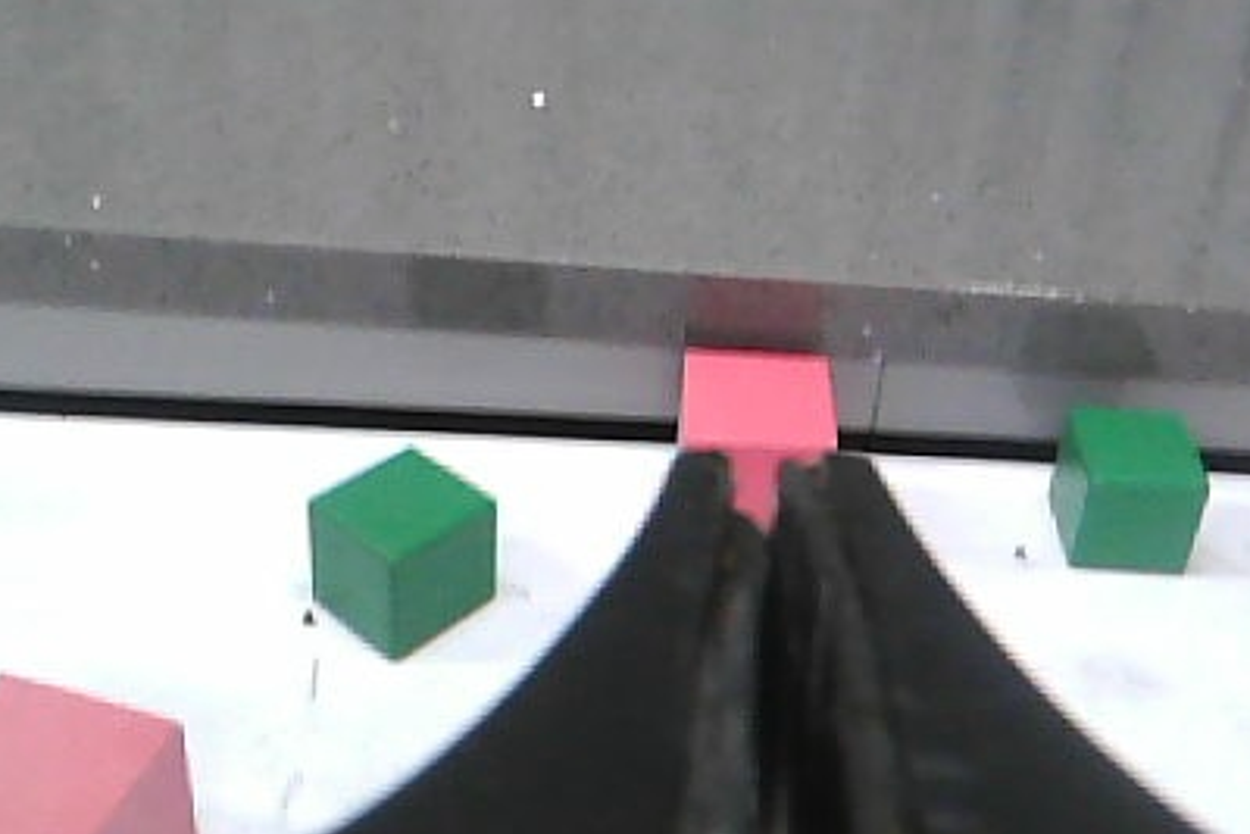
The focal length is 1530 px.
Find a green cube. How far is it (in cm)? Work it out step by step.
Pixel: (401, 535)
Edge pixels: (323, 601), (484, 494)
Size in the image = √((484 - 323)² + (601 - 494)²) = 193 px
True size ≈ 6.9 cm
Depth = focal length · true size / size in the image = 1530 · 6.9 / 193 = 54.7 cm
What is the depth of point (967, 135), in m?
0.760
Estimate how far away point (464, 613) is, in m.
0.564
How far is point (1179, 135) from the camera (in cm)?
78.8
